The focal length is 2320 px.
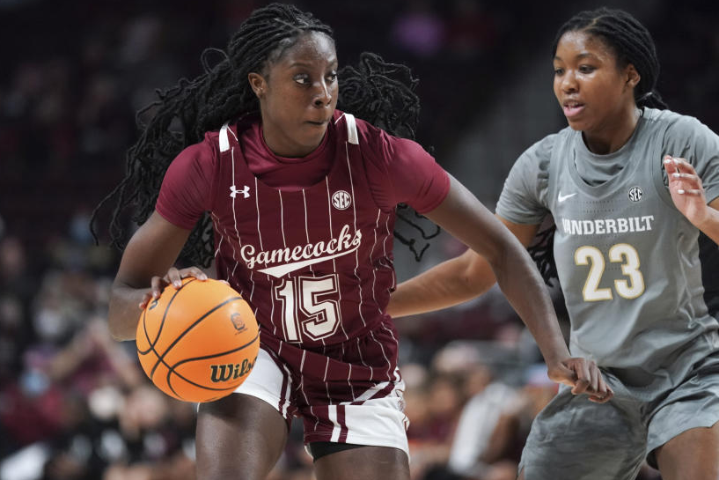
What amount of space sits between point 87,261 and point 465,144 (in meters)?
5.15

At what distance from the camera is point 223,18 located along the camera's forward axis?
1075 inches

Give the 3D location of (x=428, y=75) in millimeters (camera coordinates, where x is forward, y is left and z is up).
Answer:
(26288, -780, 1869)

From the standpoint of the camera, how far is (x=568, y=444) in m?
7.73

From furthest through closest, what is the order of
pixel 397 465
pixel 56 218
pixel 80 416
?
pixel 56 218 → pixel 80 416 → pixel 397 465

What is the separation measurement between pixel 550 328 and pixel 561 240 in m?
0.62

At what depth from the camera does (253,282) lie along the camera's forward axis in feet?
24.4

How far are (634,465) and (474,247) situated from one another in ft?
3.08

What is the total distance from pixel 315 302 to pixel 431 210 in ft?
1.55

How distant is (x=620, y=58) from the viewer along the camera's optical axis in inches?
303

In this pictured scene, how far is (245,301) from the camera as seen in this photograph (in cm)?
726

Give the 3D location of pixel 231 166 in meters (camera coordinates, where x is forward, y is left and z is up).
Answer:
(7.14, 0.39, 0.23)

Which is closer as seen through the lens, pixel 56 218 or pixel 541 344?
pixel 541 344

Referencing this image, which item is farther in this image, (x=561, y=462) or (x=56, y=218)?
(x=56, y=218)

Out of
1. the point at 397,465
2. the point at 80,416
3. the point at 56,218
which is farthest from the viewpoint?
the point at 56,218

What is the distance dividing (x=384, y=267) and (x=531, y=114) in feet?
61.5

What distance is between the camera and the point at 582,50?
7.67 m

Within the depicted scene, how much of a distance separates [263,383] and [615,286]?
124 centimetres

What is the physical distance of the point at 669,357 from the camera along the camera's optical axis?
753cm

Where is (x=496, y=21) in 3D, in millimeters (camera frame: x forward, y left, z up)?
(26998, -1602, 2547)

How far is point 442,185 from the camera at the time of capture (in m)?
7.31

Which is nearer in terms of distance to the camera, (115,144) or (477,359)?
(477,359)

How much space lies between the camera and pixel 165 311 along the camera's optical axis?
663cm
